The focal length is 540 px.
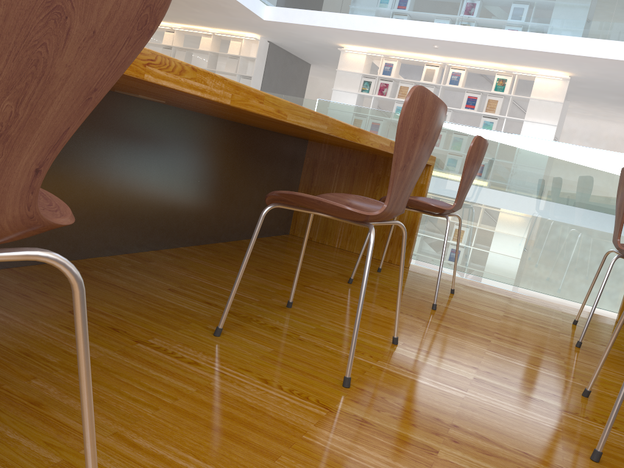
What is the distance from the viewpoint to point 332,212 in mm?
1271

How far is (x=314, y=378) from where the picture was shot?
124 cm

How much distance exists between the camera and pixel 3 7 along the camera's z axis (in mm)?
366

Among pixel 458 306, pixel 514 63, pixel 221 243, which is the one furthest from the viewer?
pixel 514 63

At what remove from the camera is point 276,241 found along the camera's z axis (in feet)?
9.37

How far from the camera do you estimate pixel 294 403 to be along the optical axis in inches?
43.3

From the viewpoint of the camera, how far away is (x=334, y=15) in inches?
317

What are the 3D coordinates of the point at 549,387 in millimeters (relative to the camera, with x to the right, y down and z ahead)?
(663, 430, 1510)

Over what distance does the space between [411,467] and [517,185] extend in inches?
84.6

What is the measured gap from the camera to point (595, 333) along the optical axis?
7.53 ft

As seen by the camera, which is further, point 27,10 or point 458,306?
point 458,306

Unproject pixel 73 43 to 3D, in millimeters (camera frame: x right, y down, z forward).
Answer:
(-189, -151, 428)

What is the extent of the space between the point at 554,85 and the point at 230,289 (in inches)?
301

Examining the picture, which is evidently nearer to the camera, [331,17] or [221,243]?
[221,243]

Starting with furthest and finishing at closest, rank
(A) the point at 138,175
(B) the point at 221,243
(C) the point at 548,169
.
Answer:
(C) the point at 548,169, (B) the point at 221,243, (A) the point at 138,175

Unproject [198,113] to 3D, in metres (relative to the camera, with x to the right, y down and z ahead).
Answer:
(-0.45, -0.48, 2.14)

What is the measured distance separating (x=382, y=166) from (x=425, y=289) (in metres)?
0.79

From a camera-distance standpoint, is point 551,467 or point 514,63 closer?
point 551,467

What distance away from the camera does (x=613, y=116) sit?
10398 millimetres

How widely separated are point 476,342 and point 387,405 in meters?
0.73

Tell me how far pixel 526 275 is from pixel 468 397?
65.7 inches

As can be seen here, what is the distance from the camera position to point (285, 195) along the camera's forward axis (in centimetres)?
131

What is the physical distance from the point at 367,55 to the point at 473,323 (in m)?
7.89
